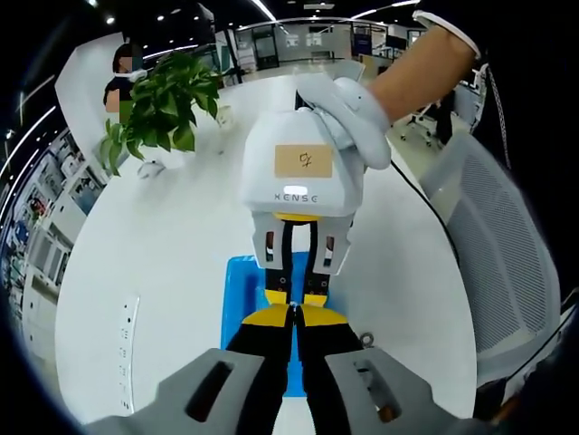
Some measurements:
Prompt: Camera-relative depth: does the blue tray at (244, 299) move closer or farther to get to the tan label at (296, 160)?
Response: closer

Prompt: Would the leafy potted plant at (161, 121) have to shift to the right or to the left to be centred horizontally in the shot?
Response: right

Prompt: To get the tan label at (296, 160) to the blue tray at (244, 299), which way does it have to go in the frame: down or up?
Response: down

